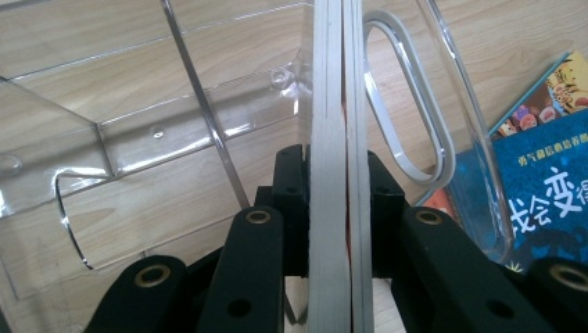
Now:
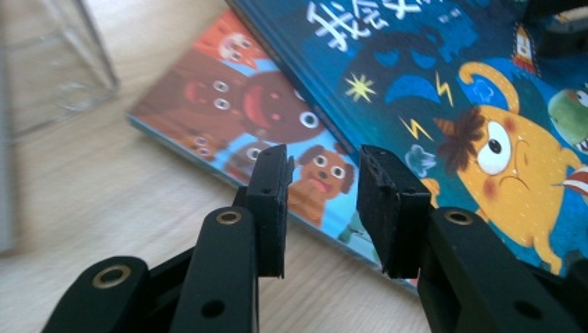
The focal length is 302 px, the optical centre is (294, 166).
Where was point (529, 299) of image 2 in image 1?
on the gripper
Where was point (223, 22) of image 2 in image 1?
[439, 199]
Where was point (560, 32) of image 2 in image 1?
out of view
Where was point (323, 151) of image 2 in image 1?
hidden
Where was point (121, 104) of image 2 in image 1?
hidden
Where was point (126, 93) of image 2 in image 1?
hidden
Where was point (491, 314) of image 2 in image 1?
on the gripper
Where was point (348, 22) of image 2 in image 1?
[523, 218]
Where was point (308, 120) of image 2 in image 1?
hidden
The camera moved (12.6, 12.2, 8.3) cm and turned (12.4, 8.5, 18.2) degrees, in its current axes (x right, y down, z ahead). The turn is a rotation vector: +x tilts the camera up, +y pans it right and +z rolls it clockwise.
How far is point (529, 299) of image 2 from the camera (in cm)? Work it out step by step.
In image 1: it moves with the camera, so can't triangulate
Depth: about 5.0 cm
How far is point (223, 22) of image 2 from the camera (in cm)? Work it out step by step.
In image 1: (439, 199)
Lens distortion: small
Without the rotation = (439, 199) rotated by (-12.4, -8.5, -18.2) degrees = (404, 223)
Shift in y = 223 - 22 = 201 px
Pixels from centre = 223 - 166 = 57 px
Depth = (focal length * move down - pixels from centre * move ahead) / shift = (302 * 12.2 - 57 * 8.3) / 201 = (3684.4 - 473.1) / 201 = 3211.3 / 201 = 16.0 cm
